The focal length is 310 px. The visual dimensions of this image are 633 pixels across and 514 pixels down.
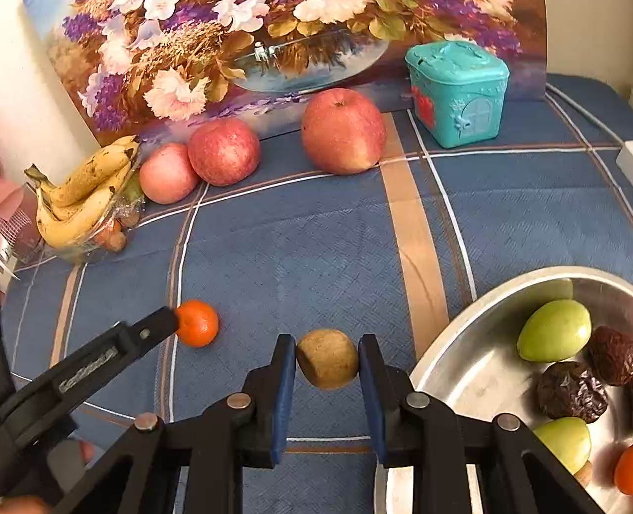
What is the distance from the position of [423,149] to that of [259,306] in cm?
19.8

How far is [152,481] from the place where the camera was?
4.7cm

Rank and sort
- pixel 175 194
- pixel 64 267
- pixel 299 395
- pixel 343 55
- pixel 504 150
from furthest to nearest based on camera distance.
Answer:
pixel 64 267 > pixel 175 194 > pixel 343 55 > pixel 504 150 > pixel 299 395

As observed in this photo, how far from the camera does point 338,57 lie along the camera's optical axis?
257 millimetres

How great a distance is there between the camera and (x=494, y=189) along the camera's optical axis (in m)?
0.209

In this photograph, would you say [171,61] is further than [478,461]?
Yes

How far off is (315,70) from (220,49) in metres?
0.101

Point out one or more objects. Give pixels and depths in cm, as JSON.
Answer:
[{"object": "flower painting", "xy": [305, 9], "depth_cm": 21.8}, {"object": "metal bowl", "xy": [469, 366], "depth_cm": 15.5}, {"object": "small brown round fruit", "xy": [327, 357], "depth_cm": 10.6}, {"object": "teal box", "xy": [457, 91], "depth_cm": 19.6}]

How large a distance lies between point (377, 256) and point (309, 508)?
0.175m

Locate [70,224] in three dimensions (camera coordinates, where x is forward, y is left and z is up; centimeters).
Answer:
(27.5, 29.4, 4.1)

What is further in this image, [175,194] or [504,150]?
[175,194]

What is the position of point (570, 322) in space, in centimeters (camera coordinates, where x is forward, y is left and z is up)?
(12.3, -14.1, -3.6)

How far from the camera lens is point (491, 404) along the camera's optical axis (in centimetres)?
14.5

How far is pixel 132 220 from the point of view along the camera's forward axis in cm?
31.5

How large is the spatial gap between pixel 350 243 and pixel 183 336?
5.54 inches

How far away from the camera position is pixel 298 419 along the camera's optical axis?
173 millimetres

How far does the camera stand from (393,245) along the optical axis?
0.208 m

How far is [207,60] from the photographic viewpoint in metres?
0.255
